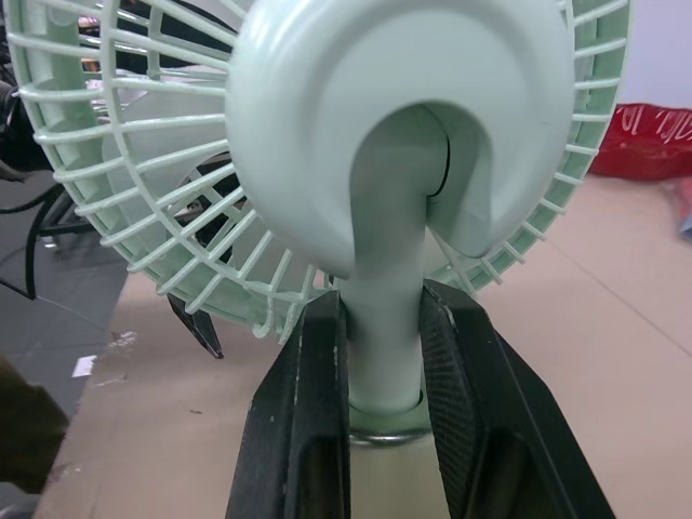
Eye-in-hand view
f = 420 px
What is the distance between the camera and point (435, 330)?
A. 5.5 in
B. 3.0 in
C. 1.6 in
B.
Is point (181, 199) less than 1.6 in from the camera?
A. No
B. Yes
A.
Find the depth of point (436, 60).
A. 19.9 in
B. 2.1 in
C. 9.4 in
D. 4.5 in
B.
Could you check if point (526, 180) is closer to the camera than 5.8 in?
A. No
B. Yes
B.
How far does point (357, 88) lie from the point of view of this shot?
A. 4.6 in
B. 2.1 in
B.
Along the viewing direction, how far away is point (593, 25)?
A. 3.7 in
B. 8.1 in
A.
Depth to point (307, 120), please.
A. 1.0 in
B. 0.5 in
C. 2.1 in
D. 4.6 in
C.
